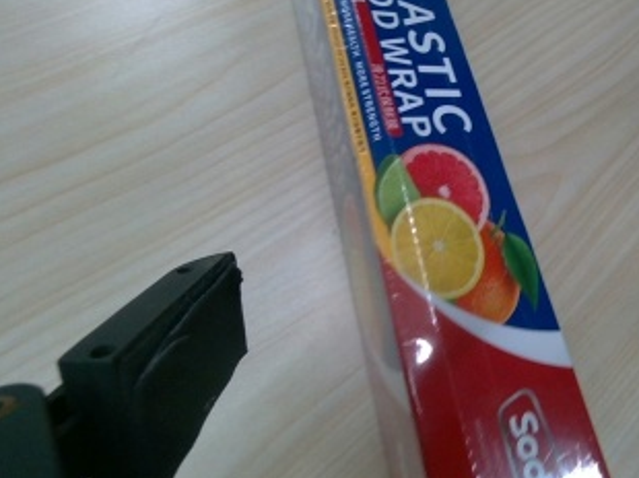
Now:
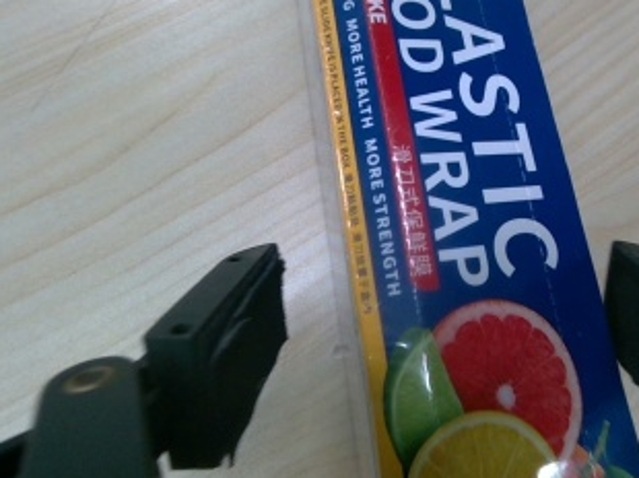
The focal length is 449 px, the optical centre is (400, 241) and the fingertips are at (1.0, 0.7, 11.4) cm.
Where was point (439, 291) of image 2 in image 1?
[402, 137]
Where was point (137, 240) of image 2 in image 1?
[190, 161]
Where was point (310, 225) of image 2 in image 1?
[311, 153]
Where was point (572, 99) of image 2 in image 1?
[490, 74]
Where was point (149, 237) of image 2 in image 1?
[199, 160]
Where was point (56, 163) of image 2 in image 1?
[132, 112]
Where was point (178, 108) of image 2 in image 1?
[214, 77]
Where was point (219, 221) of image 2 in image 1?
[249, 149]
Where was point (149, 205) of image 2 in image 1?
[198, 138]
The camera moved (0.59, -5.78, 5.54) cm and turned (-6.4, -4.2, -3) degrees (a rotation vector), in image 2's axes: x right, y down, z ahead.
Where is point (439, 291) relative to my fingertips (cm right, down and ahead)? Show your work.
Match in image 1: (402, 137)
Lens distortion: small
Corrected for the turn = (402, 137) rotated by (6.4, 4.2, 3) degrees = (443, 83)
Disparity in y = 83 - 291 = -208 px
Pixels from centre = 83 - 241 = -158 px
Depth = (focal length * move down - pixels from centre * move ahead) / disparity = (449 * (-5.78) - (-158) * 5.54) / (-208) = (-2595.22 - (-875.32)) / (-208) = -1719.9 / (-208) = 8.3 cm
Right of the camera = (x - centre x) * depth / focal length = (439 - 400) * 8.3 / 449 = 0.7 cm
Down from the camera = (y - centre y) * depth / focal length = (291 - 241) * 8.3 / 449 = 0.9 cm
From the fingertips = (right, down, depth) - fingertips = (0.7, 0.9, 8.3) - (1.0, 0.7, 11.4) = (-0.3, 0.2, -3.1) cm
If I closed now, would that point be between the fingertips? maybe
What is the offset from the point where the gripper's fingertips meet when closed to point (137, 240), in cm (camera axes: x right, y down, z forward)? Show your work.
Match in image 1: (190, 161)
Lens distortion: small
Corrected for the turn = (190, 161) rotated by (6.4, 4.2, 3) degrees = (229, 101)
Disparity in y = 101 - 240 = -139 px
Pixels from centre = 101 - 241 = -140 px
Depth = (focal length * move down - pixels from centre * move ahead) / disparity = (449 * (-5.78) - (-140) * 5.54) / (-139) = (-2595.22 - (-775.6)) / (-139) = -1819.62 / (-139) = 13.1 cm
Right of the camera = (x - centre x) * depth / focal length = (137 - 400) * 13.1 / 449 = -7.7 cm
Down from the camera = (y - centre y) * depth / focal length = (240 - 241) * 13.1 / 449 = 0.0 cm
From the fingertips = (right, down, depth) - fingertips = (-7.7, 0.0, 13.1) - (1.0, 0.7, 11.4) = (-8.7, -0.7, 1.7) cm
If I closed now, would that point be between the fingertips? no
